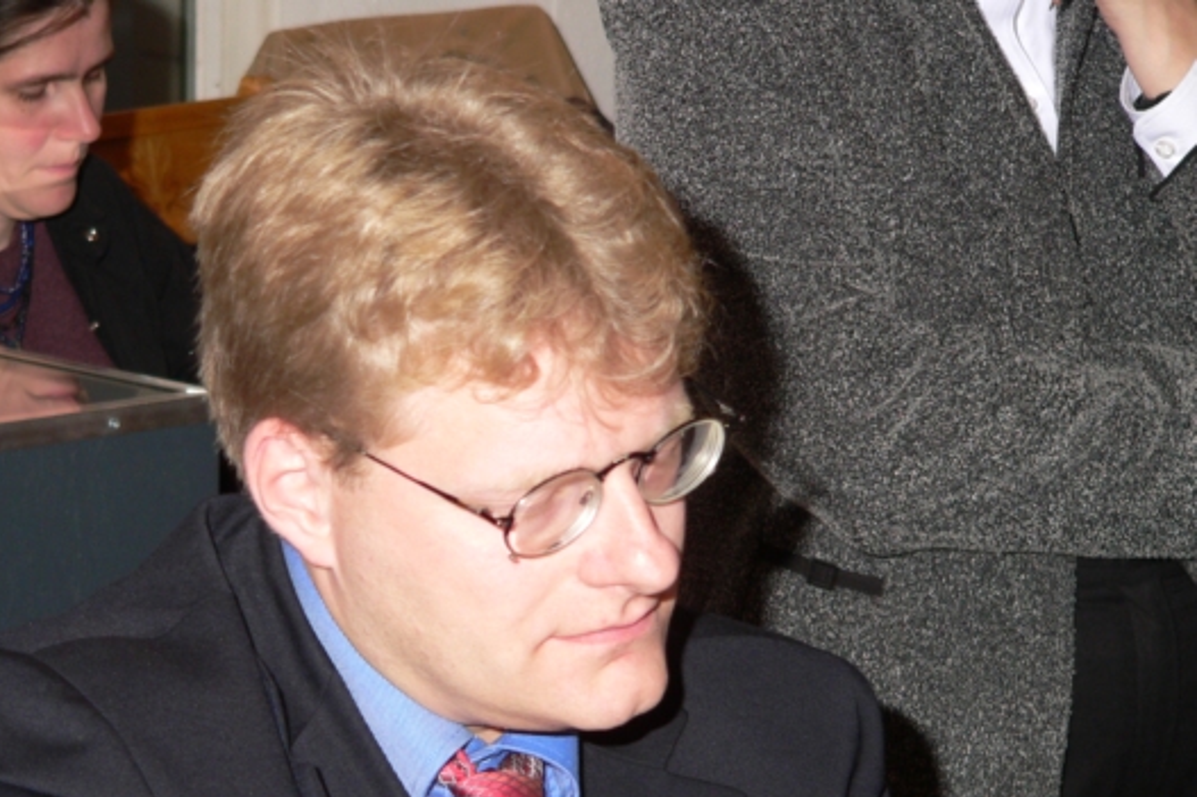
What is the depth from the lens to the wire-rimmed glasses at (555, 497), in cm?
241.3
